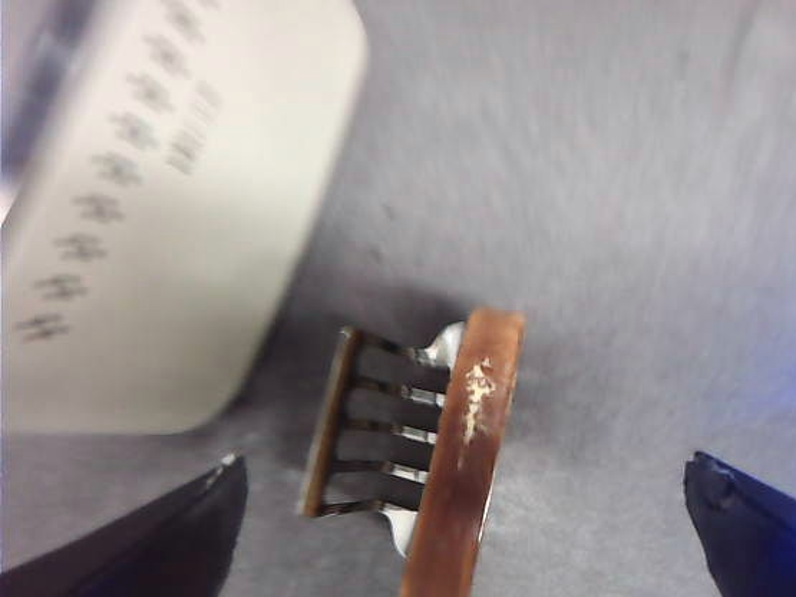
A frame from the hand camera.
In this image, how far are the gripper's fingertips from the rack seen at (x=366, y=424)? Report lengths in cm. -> From the end effector fingertips to the rack seen at (x=366, y=424) it is 17.9 centimetres.
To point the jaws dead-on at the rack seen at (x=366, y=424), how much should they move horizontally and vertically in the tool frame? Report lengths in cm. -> To center the rack seen at (x=366, y=424) on the tool axis, the gripper moves 4.8 centimetres left and 6.9 centimetres down.
